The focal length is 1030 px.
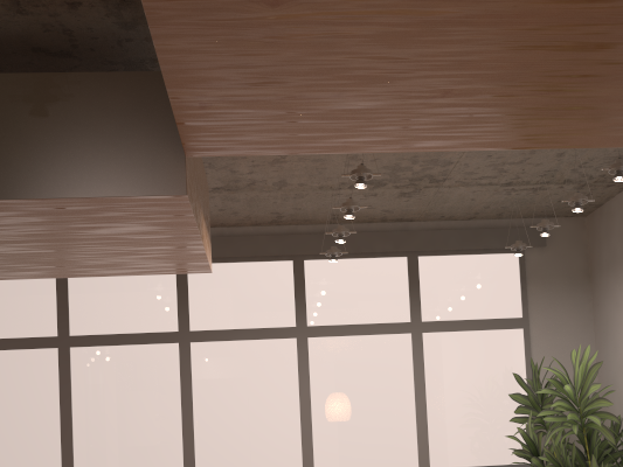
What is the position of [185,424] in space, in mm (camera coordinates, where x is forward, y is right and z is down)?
(8845, -1091, 1644)

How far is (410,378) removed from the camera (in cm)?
902

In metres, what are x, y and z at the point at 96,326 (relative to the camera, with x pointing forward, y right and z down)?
(8.99, -1.85, 0.81)

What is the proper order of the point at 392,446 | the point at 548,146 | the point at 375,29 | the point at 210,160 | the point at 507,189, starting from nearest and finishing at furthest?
the point at 375,29 → the point at 548,146 → the point at 210,160 → the point at 507,189 → the point at 392,446

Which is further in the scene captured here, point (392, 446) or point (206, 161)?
point (392, 446)

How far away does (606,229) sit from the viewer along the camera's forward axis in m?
8.84

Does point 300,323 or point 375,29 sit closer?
point 375,29

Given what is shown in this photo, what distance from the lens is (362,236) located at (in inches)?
363

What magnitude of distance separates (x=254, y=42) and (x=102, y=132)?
1506 millimetres

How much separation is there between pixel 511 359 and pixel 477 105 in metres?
5.27

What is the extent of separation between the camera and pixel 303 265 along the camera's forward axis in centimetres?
917

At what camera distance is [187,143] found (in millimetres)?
4563

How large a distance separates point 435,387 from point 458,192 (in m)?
1.84

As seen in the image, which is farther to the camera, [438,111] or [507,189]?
[507,189]

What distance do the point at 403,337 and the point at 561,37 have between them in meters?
5.78

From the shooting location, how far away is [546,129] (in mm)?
4543

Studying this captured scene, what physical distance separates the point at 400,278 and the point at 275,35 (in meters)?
5.92

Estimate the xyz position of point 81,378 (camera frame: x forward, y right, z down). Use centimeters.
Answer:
(889, -197, 125)

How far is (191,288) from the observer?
9.09 meters

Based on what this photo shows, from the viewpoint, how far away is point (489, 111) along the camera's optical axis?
4277 mm

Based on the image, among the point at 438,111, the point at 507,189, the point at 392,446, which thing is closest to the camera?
the point at 438,111

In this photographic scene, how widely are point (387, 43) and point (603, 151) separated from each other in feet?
13.4

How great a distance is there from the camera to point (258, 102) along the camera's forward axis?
4067 millimetres
